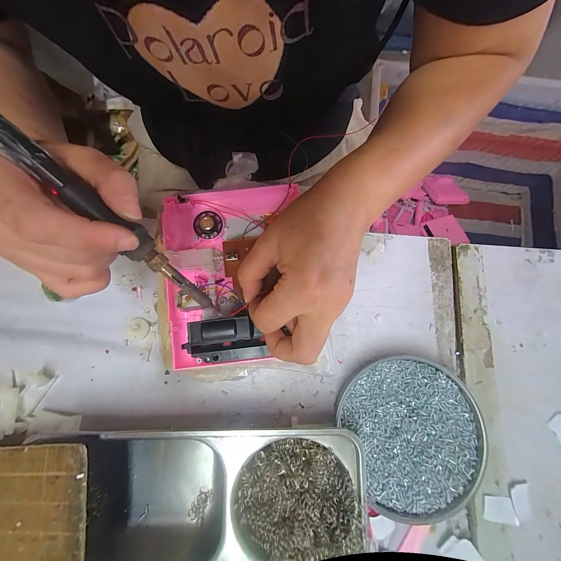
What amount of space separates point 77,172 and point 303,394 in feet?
0.837

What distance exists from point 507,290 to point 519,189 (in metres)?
1.085

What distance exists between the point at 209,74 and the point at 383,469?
362mm

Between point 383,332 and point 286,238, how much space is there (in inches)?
6.58

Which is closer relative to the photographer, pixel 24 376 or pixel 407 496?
pixel 407 496

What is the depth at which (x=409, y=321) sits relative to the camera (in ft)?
0.861

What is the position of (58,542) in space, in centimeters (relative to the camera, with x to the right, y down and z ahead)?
(-16.0, 18.9, 17.3)

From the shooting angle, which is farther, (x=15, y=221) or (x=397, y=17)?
(x=397, y=17)

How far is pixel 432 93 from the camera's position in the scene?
0.648 feet

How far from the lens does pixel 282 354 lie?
7.05 inches

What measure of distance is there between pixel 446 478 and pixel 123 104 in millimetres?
948

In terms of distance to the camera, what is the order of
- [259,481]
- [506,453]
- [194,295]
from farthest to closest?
[506,453]
[259,481]
[194,295]

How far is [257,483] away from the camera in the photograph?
20.0 centimetres

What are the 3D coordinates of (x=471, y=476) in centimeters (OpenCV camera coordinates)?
(17.1, 17.6, 21.6)

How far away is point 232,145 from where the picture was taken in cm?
29.0

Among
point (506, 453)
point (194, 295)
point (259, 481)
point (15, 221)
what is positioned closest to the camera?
point (15, 221)

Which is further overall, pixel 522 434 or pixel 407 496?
pixel 522 434

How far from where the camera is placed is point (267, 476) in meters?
0.200

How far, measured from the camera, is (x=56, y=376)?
0.805ft

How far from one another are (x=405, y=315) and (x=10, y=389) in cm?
41.4

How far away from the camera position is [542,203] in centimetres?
89.5

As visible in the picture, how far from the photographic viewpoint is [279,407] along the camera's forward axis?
0.802 ft

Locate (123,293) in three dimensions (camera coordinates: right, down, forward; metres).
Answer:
(-0.170, 0.014, 0.260)
